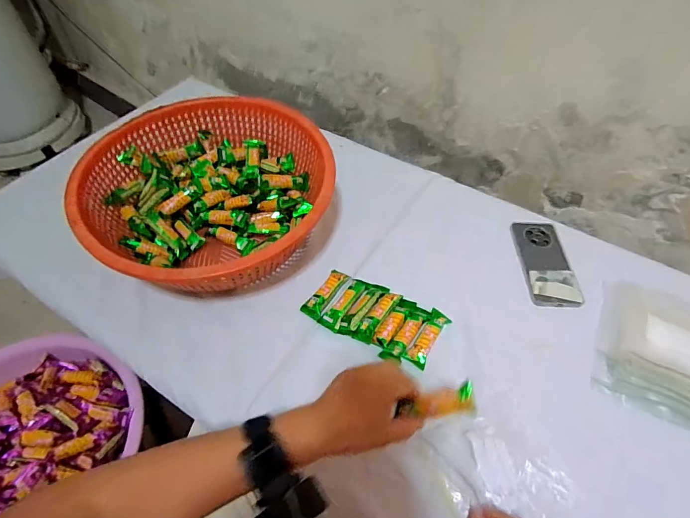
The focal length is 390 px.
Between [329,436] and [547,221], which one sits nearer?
[329,436]

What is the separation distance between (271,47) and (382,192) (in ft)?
1.779

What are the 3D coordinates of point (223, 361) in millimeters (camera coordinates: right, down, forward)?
(-162, 136, 509)

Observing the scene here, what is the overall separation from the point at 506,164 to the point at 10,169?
1.596 m

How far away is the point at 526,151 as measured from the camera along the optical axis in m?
0.794

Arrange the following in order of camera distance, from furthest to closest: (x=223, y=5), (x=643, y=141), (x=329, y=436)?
(x=223, y=5) > (x=643, y=141) > (x=329, y=436)

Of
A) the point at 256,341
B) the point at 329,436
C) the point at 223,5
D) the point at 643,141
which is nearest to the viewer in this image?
the point at 329,436

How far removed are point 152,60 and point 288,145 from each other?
0.864 metres

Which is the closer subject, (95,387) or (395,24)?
(95,387)

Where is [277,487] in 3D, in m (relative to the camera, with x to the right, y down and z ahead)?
(-0.059, 0.198, 0.333)

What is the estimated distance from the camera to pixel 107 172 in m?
0.586

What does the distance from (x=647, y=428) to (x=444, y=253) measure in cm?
33.8

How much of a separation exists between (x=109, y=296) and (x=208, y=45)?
2.706 ft

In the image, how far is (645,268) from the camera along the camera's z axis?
0.620 metres

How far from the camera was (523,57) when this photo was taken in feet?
2.254

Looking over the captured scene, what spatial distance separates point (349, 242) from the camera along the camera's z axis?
25.25 inches

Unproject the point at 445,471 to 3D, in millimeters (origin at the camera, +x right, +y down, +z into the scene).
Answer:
(114, 242, 444)

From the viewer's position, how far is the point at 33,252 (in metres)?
0.762

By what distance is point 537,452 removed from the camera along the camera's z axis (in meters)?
0.464

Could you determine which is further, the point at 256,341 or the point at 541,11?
the point at 541,11

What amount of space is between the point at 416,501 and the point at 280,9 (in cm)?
97.5

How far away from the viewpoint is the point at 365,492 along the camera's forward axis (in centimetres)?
44.5

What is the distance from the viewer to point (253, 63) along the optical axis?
1.015 m
